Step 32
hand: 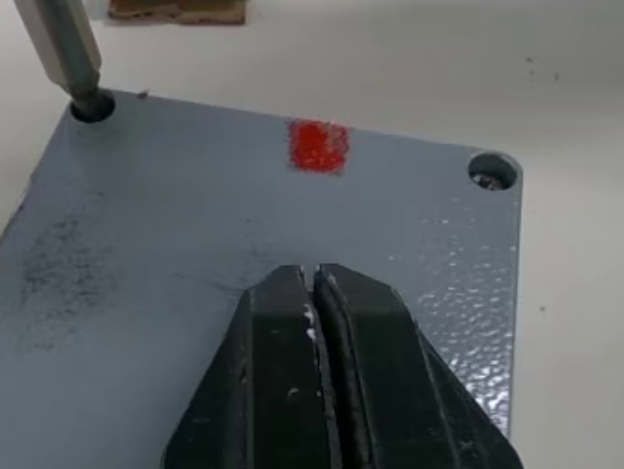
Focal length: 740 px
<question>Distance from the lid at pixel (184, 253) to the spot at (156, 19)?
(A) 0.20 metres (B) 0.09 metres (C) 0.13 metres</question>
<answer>(C)</answer>
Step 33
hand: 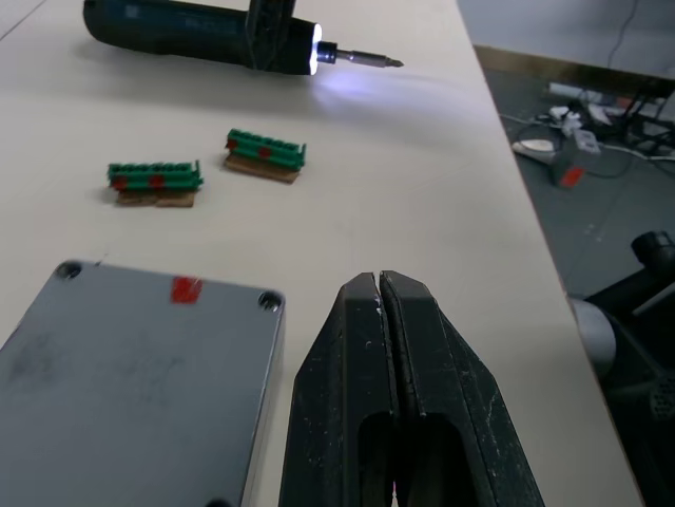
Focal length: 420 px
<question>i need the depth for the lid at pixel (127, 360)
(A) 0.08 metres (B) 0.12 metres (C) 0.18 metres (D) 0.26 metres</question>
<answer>(B)</answer>
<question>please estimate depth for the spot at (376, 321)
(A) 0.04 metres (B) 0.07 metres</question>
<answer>(B)</answer>
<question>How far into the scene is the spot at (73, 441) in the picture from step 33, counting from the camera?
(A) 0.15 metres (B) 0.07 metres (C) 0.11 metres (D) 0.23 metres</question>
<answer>(C)</answer>
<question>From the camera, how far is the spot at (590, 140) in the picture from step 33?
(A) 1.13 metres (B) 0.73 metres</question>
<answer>(A)</answer>
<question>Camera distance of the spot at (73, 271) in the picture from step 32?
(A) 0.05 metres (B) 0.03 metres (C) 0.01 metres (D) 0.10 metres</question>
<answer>(D)</answer>
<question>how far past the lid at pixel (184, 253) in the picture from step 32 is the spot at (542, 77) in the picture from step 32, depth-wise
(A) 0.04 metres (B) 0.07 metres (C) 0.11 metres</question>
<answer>(C)</answer>
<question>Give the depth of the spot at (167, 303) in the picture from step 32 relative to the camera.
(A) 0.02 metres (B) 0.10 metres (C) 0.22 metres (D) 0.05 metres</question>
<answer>(B)</answer>
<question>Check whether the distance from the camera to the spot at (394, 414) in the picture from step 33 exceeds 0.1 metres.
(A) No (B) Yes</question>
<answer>(A)</answer>
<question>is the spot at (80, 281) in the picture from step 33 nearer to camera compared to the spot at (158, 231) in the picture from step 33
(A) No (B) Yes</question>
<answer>(B)</answer>
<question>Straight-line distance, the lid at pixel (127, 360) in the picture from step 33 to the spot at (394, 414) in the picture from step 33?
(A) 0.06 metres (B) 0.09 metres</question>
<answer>(B)</answer>
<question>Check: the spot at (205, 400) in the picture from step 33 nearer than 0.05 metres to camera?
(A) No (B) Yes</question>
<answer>(A)</answer>
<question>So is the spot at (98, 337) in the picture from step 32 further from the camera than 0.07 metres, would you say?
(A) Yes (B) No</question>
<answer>(A)</answer>
